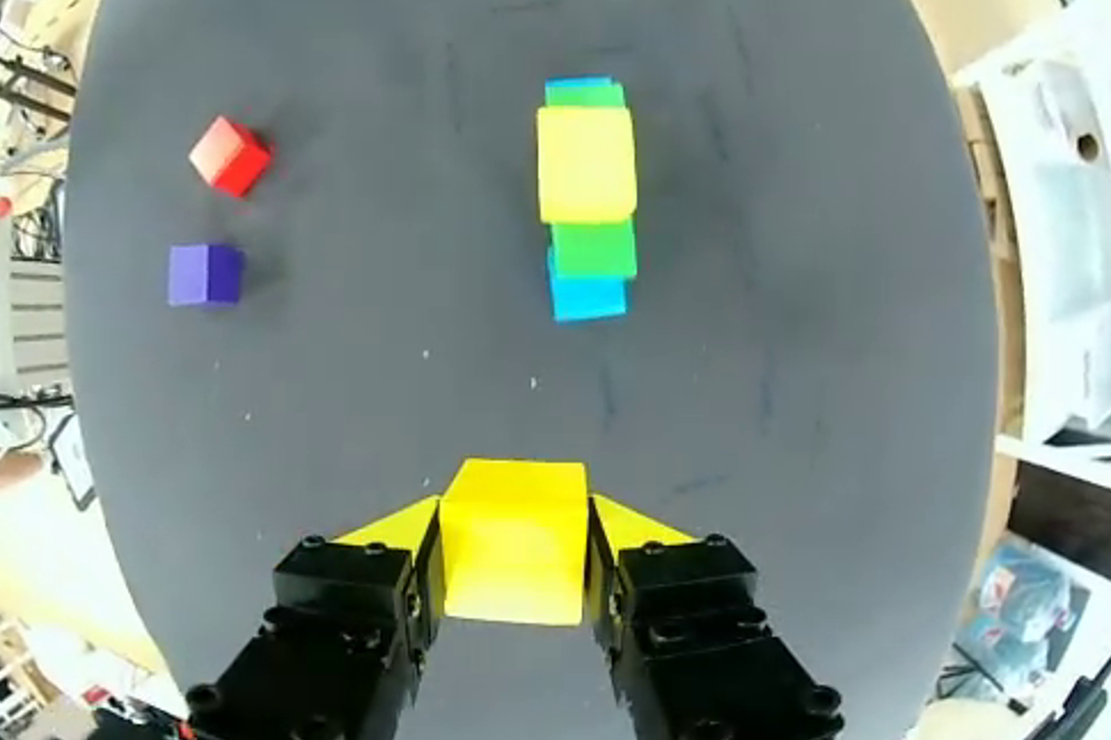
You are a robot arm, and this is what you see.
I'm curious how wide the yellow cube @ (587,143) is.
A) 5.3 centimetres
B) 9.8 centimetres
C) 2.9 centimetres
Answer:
C) 2.9 centimetres
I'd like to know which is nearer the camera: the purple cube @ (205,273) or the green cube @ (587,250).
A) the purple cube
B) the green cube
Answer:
B) the green cube
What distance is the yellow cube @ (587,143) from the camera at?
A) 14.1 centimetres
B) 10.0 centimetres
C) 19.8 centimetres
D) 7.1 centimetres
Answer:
A) 14.1 centimetres
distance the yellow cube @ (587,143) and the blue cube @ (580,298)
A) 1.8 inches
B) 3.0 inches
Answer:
B) 3.0 inches
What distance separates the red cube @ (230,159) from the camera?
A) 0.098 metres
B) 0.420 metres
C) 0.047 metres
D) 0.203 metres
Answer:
D) 0.203 metres
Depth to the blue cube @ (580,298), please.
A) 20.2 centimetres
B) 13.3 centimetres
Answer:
A) 20.2 centimetres
